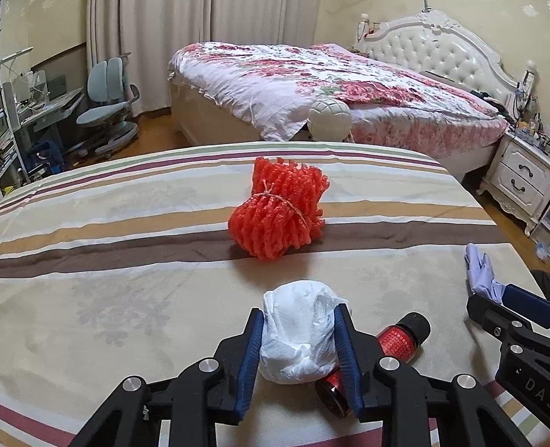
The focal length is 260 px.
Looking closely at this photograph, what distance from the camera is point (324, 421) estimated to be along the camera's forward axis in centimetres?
9.8

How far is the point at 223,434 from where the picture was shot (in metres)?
0.092

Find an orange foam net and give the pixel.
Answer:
(280,216)

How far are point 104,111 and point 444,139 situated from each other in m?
2.198

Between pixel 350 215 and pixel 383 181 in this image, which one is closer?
pixel 350 215

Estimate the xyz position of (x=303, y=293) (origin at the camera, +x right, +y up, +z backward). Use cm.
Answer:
(1.3, -3.2, -11.8)

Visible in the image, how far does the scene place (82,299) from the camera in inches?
5.73

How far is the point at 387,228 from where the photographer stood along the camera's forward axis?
205 mm

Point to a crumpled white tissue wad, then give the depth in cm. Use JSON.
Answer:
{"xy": [297, 340], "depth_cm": 10.3}

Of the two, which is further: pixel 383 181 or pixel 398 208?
pixel 383 181

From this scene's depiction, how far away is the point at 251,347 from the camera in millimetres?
86

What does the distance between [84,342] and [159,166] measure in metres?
0.215

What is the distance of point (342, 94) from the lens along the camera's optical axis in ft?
1.930

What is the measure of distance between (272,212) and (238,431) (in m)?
0.119

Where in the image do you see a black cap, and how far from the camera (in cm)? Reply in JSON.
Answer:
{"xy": [415, 326], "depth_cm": 11.6}

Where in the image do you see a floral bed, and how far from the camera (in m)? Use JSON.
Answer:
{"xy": [337, 84], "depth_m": 0.633}

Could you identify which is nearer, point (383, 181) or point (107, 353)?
point (107, 353)

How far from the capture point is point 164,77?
213.4 centimetres

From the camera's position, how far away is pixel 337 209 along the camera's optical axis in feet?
0.728

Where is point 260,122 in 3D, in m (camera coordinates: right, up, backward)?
(-0.036, 0.228, -0.557)

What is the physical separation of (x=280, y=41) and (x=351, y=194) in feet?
9.878

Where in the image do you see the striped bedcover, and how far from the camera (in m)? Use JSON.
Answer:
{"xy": [124, 288], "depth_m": 0.155}
